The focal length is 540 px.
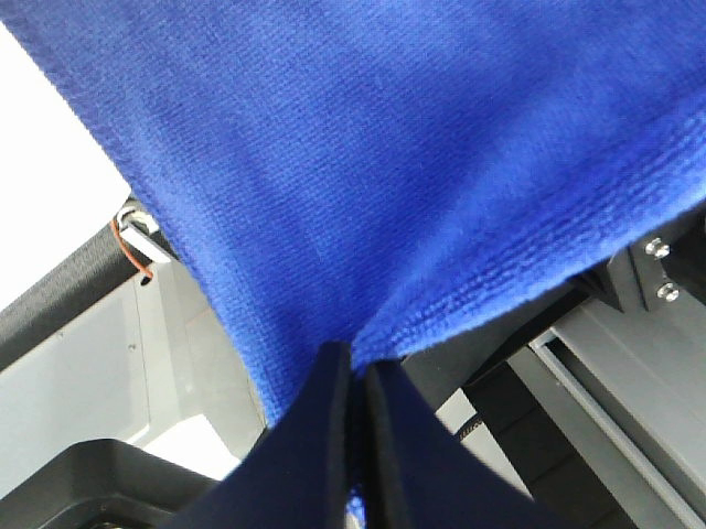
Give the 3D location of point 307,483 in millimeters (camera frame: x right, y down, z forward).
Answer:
(-5, 30, 68)

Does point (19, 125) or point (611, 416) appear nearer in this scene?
point (19, 125)

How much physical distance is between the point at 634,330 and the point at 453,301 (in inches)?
11.16

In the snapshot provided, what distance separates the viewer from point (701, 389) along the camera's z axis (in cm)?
30.1

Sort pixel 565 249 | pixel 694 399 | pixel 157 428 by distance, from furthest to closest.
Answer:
pixel 157 428 > pixel 694 399 > pixel 565 249

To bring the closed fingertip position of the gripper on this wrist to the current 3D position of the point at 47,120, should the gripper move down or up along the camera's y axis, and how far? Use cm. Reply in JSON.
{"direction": "up", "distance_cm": 6.7}

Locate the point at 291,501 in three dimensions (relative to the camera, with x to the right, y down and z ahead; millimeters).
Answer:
(-7, 30, 63)

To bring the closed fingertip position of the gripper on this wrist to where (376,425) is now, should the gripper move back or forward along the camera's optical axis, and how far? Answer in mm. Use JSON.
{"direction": "back", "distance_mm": 37}

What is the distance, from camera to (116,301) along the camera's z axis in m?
0.970

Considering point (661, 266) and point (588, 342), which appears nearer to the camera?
point (661, 266)

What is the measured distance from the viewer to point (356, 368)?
10.3cm

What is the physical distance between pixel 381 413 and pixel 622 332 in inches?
11.83

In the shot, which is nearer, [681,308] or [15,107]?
[15,107]

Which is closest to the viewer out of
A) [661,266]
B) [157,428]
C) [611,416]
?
[661,266]

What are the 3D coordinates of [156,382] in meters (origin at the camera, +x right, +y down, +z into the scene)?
(-0.284, 0.208, 0.799)

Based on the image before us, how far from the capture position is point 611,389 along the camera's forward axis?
33.0 centimetres

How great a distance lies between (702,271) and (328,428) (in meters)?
0.212

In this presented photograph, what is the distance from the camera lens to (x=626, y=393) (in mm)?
324

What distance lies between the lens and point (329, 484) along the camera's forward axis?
0.222ft

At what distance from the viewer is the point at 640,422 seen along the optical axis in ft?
1.031

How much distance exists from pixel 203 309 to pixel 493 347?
700 mm

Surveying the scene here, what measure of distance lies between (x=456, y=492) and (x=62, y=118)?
0.152 m

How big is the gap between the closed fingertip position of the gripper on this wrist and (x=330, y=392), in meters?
0.028

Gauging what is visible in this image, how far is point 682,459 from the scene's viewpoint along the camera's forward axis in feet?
0.959

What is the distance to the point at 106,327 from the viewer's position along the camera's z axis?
931mm

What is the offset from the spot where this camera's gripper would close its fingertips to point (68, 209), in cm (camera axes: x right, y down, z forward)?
(-9.1, -4.2, 5.8)

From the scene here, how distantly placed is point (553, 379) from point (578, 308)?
5.9cm
